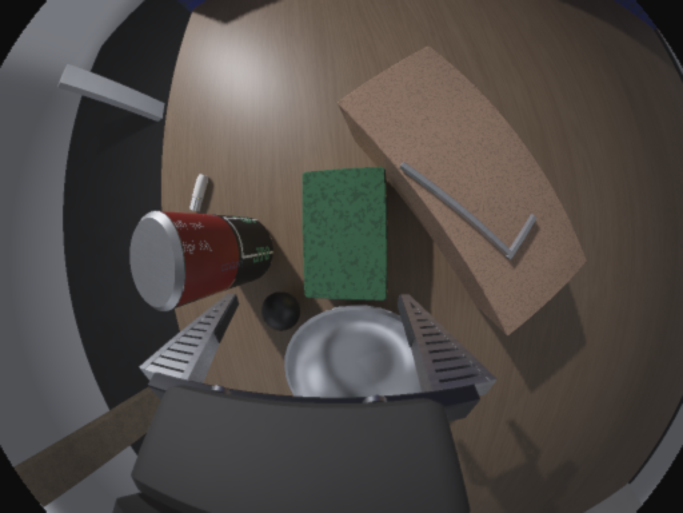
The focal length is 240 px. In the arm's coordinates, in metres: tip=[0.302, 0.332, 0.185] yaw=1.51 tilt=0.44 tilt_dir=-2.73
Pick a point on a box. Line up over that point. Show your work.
Box: pixel (475, 174)
Where the gripper would land: (352, 268)
Offset right in the picture ≈ 0.080 m
Offset up in the picture ≈ 0.062 m
Picture right, in the arm's axes = (cos(yaw), sin(yaw)) = (cos(1.51), sin(1.51)) = (0.061, 0.998)
Picture up, in the arm's axes = (-sin(yaw), cos(yaw)) = (-0.998, 0.061)
Move = offset right × picture right + offset up × picture up = 0.080 × (0.061, 0.998) + 0.062 × (-0.998, 0.061) = (-0.057, 0.084) m
Target = tip + move = (0.302, 0.332) + (-0.057, 0.084) = (0.245, 0.416) m
Distance to move = √((-0.057)² + 0.084²) = 0.102 m
Lined up before the move (within 0.02 m)? 0.102 ≥ 0.02, so no
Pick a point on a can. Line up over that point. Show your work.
Can: pixel (196, 255)
Where the gripper would land: (352, 268)
Offset right in the picture ≈ -0.083 m
Offset up in the picture ≈ 0.014 m
Picture right, in the arm's axes = (cos(yaw), sin(yaw)) = (cos(1.51), sin(1.51)) = (0.061, 0.998)
Picture up, in the arm's axes = (-sin(yaw), cos(yaw)) = (-0.998, 0.061)
Move = offset right × picture right + offset up × picture up = -0.083 × (0.061, 0.998) + 0.014 × (-0.998, 0.061) = (-0.019, -0.082) m
Target = tip + move = (0.302, 0.332) + (-0.019, -0.082) = (0.283, 0.250) m
Distance to move = √((-0.019)² + (-0.082)²) = 0.084 m
Lined up before the move (within 0.02 m)? 0.084 ≥ 0.02, so no
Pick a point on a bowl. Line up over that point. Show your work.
Bowl: pixel (351, 354)
Where the gripper would land: (352, 268)
Offset right in the picture ≈ -0.006 m
Offset up in the picture ≈ -0.091 m
Picture right, in the arm's axes = (cos(yaw), sin(yaw)) = (cos(1.51), sin(1.51)) = (0.061, 0.998)
Picture up, in the arm's axes = (-sin(yaw), cos(yaw)) = (-0.998, 0.061)
Move = offset right × picture right + offset up × picture up = -0.006 × (0.061, 0.998) + (-0.091) × (-0.998, 0.061) = (0.090, -0.012) m
Target = tip + move = (0.302, 0.332) + (0.090, -0.012) = (0.392, 0.320) m
Distance to move = √(0.090² + (-0.012)²) = 0.091 m
Lined up before the move (within 0.02 m)? 0.091 ≥ 0.02, so no
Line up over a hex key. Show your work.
Hex key: pixel (468, 215)
Where the gripper would land: (352, 268)
Offset right in the picture ≈ 0.073 m
Offset up in the picture ≈ 0.037 m
Picture right, in the arm's axes = (cos(yaw), sin(yaw)) = (cos(1.51), sin(1.51)) = (0.061, 0.998)
Picture up, in the arm's axes = (-sin(yaw), cos(yaw)) = (-0.998, 0.061)
Move = offset right × picture right + offset up × picture up = 0.073 × (0.061, 0.998) + 0.037 × (-0.998, 0.061) = (-0.032, 0.075) m
Target = tip + move = (0.302, 0.332) + (-0.032, 0.075) = (0.270, 0.407) m
Distance to move = √((-0.032)² + 0.075²) = 0.082 m
Lined up before the move (within 0.02 m)? 0.082 ≥ 0.02, so no
